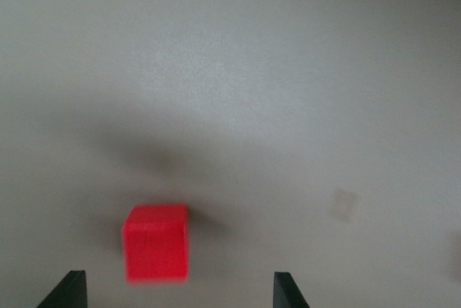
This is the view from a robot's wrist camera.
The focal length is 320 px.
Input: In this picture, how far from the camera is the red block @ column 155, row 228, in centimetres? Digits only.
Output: 24.5
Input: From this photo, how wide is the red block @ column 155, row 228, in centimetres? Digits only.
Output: 5.0
